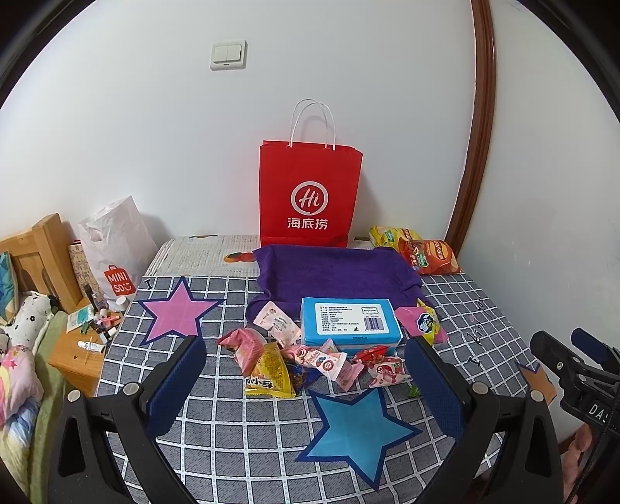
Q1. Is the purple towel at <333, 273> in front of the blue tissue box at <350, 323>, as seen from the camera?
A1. no

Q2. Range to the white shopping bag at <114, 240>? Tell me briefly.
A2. About 0.446 metres from the camera.

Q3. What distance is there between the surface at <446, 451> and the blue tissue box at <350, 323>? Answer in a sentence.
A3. I get 0.258 metres.

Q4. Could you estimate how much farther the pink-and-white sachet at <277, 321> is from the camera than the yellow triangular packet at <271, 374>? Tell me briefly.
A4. Approximately 0.095 metres.

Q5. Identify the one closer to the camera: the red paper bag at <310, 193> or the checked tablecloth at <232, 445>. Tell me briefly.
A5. Should be the checked tablecloth.

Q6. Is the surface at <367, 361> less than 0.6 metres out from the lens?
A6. yes

